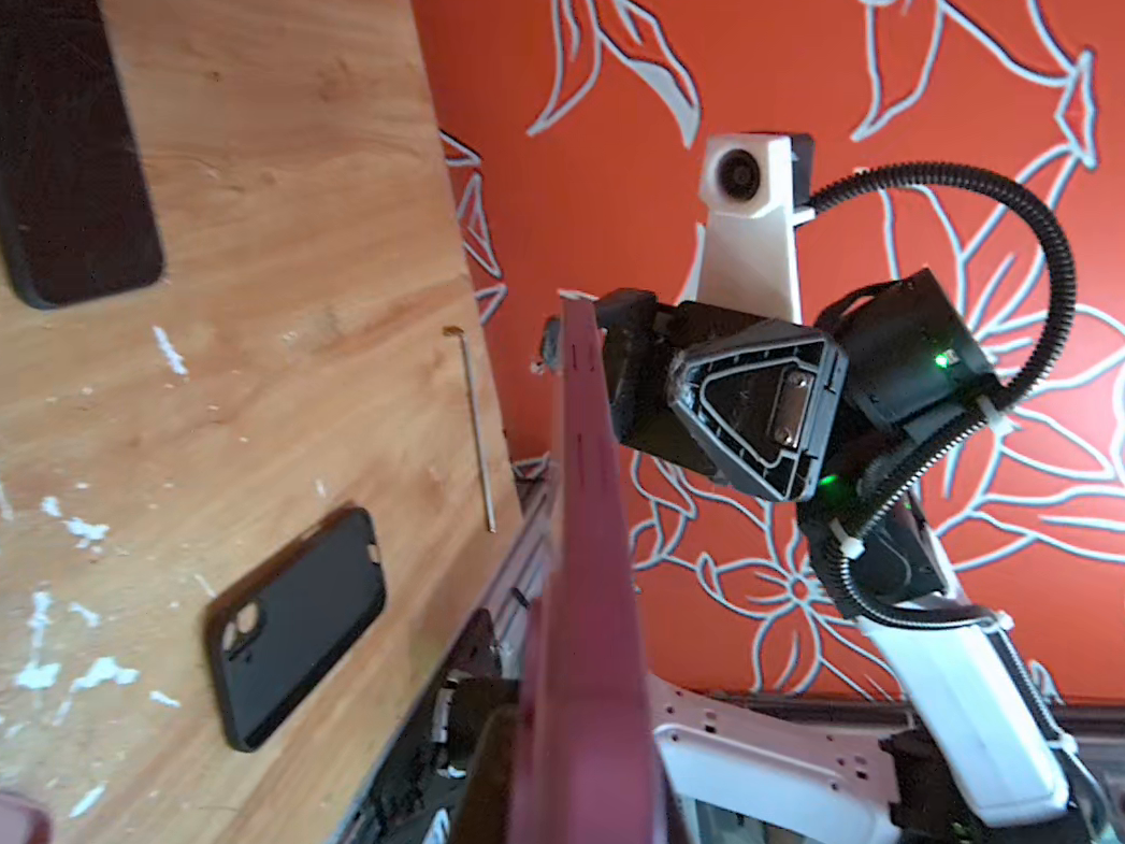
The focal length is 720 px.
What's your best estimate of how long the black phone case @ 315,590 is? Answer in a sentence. My estimate is 14.7 cm.
